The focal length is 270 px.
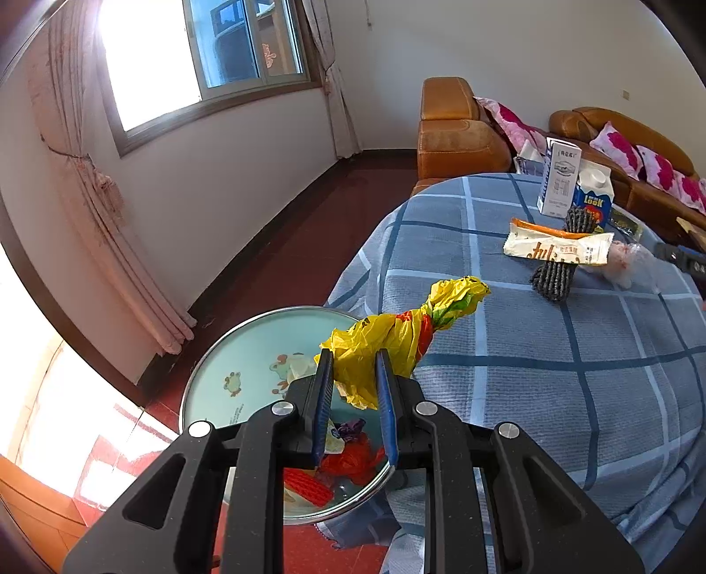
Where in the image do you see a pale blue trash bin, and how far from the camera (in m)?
(230, 366), 0.286 m

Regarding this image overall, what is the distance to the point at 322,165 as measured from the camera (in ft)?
6.968

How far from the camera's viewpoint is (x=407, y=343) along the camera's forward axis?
129 mm

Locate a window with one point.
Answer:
(198, 57)

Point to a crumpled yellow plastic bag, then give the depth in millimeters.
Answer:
[397,331], 133 millimeters

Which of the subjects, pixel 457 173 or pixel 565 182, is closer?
pixel 565 182

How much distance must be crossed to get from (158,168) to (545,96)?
291.2 centimetres

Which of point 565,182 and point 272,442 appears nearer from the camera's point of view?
point 272,442

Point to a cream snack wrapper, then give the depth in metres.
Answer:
[555, 249], 0.232 metres

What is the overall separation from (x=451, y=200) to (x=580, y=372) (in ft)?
1.079

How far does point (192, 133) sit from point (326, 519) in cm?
139.1

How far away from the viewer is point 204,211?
1127mm

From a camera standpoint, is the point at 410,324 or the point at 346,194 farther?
the point at 346,194

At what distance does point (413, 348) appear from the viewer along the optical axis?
0.130 m

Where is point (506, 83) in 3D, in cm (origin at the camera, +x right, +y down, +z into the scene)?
(135.2, -183.0, 159.5)

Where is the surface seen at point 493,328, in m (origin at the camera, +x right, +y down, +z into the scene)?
(0.128, 0.035, 0.224)

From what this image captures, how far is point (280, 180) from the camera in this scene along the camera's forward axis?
1655mm

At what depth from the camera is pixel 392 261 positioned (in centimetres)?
31.1

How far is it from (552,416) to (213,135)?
151.0 cm

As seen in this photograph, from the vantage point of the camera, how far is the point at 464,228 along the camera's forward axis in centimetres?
35.2

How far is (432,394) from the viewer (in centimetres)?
20.0
